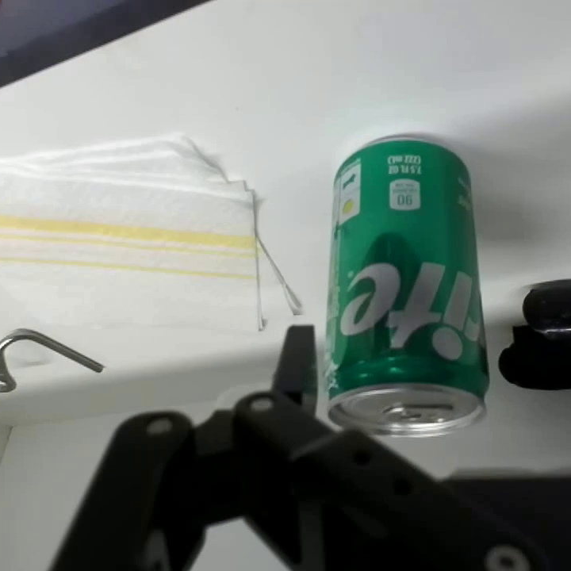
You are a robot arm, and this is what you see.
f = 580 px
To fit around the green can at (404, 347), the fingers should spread 0.053 m.
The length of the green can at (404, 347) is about 0.111 m.
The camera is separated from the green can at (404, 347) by 0.183 m.
